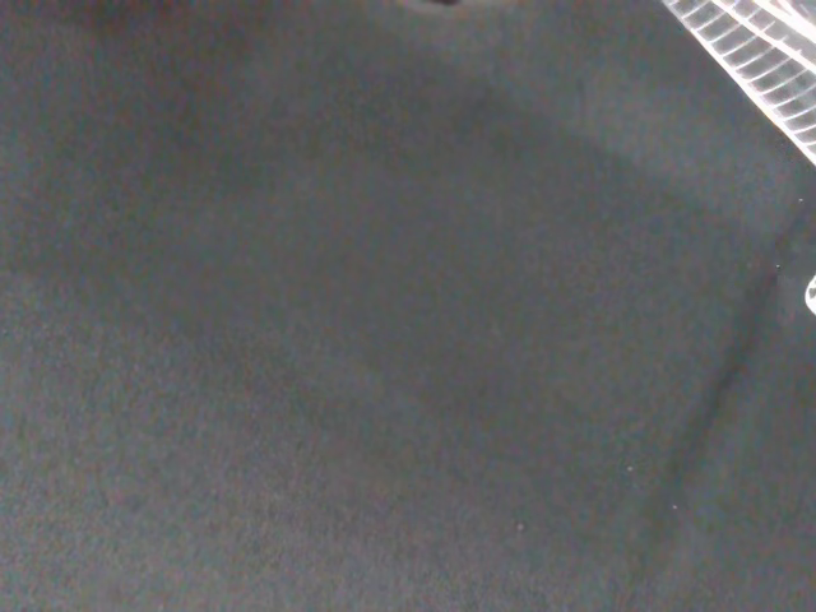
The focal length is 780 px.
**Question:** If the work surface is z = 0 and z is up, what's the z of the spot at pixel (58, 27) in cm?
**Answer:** 0.0 centimeters.

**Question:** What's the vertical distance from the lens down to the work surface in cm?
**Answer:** 25.9 centimeters.

